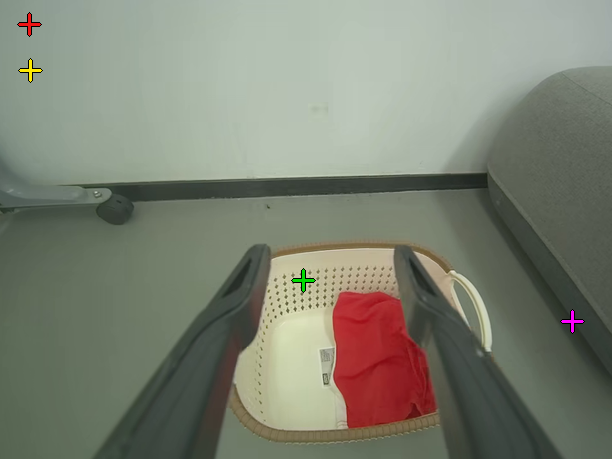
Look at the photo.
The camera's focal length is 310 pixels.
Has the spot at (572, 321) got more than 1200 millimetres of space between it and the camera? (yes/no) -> no
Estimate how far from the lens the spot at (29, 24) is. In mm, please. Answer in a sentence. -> The spot at (29, 24) sits about 473 millimetres away.
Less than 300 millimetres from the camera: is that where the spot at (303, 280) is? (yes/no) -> no
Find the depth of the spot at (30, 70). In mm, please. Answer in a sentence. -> The spot at (30, 70) sits about 519 millimetres away.
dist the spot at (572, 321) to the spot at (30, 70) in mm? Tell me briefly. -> Best guess: 1037 millimetres.
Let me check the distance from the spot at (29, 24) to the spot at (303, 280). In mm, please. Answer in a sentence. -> They're about 564 millimetres apart.
